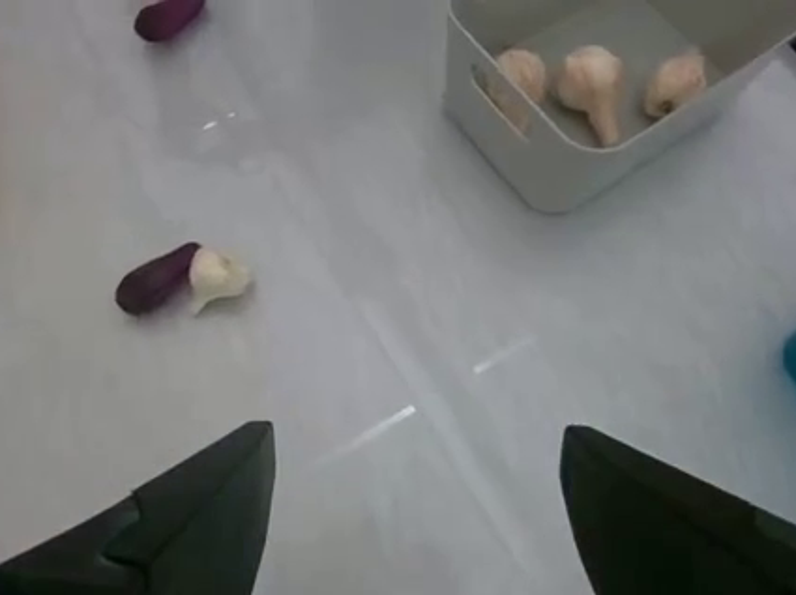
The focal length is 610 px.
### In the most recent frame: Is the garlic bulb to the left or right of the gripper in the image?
right

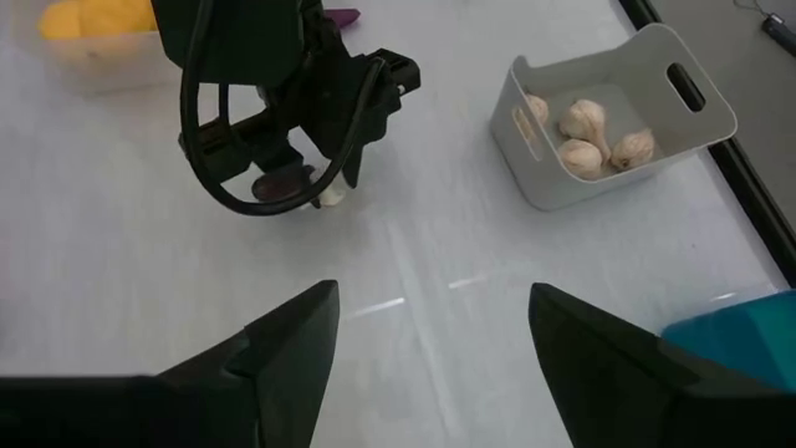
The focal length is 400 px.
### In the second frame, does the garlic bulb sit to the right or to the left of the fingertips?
right

